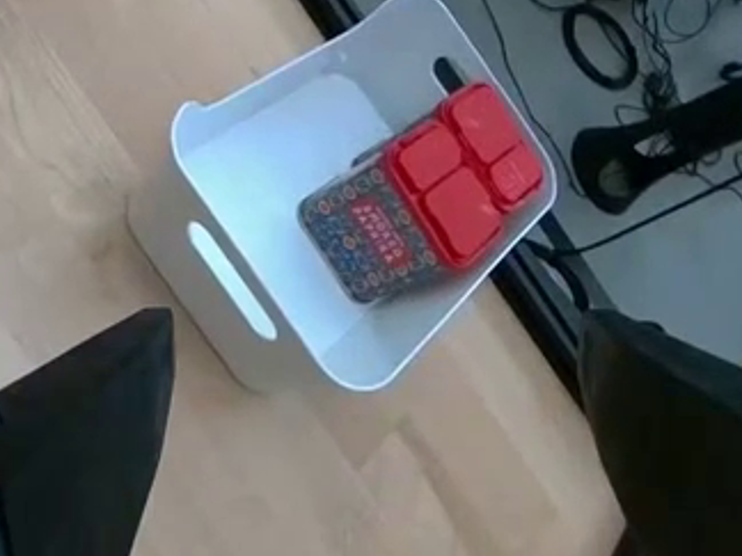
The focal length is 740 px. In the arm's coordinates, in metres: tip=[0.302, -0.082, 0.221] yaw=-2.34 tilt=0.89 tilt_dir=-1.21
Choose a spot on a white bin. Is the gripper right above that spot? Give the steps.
White bin: at (264, 145)
Going straight down, the gripper lands at: (63, 460)
Gap right in the picture ≈ 0.085 m
Gap up in the picture ≈ 0.166 m
Picture right, in the arm's axes = (cos(yaw), sin(yaw)) = (cos(-2.34), sin(-2.34)) = (-0.696, -0.718)
Picture up, in the arm's axes = (-sin(yaw), cos(yaw)) = (0.718, -0.696)
Move = gap right × picture right + gap up × picture up = 0.085 × (-0.696, -0.718) + 0.166 × (0.718, -0.696) = (0.060, -0.177) m
Goal = tip + move = (0.302, -0.082) + (0.060, -0.177) = (0.362, -0.259) m
Length of the move = √(0.060² + (-0.177)²) = 0.187 m
Lined up (within 0.02 m)? 0.187 ≥ 0.02, so no
